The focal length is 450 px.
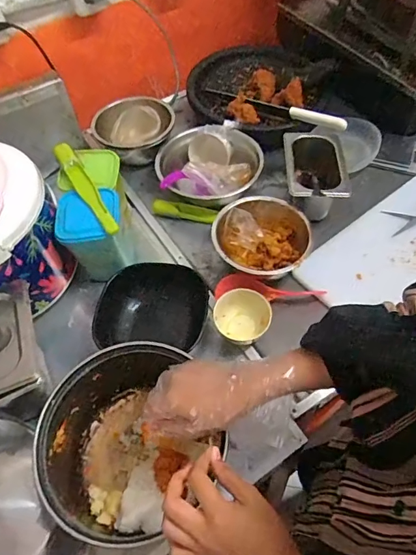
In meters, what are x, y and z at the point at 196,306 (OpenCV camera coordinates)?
(-0.019, 0.050, 0.773)

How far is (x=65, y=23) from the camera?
40.75 inches

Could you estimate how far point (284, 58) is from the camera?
3.559ft

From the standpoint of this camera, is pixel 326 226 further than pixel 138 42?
No

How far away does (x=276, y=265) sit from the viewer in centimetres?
79.4

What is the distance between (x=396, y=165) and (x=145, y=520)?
856 millimetres

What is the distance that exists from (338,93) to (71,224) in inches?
29.46

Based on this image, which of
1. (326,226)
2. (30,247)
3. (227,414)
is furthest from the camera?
(326,226)

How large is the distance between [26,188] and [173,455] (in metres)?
0.46

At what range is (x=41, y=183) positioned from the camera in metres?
0.71

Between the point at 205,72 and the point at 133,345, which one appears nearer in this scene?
the point at 133,345

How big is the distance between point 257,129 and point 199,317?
45.7cm

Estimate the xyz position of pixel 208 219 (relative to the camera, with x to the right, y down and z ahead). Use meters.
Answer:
(0.002, -0.117, 0.892)

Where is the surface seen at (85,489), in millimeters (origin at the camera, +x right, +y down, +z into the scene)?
(-169, 294, 636)

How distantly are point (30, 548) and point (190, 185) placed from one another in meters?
0.65

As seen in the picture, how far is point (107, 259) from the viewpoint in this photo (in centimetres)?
78.0

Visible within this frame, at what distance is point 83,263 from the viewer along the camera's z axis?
2.544 ft

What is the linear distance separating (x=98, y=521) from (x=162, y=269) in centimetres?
38.1

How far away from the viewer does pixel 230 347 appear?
2.441 ft

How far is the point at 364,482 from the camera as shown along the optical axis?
39.1 cm

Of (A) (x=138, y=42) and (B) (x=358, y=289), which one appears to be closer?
(B) (x=358, y=289)

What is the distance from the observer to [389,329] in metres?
0.47

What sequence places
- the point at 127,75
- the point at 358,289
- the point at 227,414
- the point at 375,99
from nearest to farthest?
the point at 227,414 → the point at 358,289 → the point at 375,99 → the point at 127,75
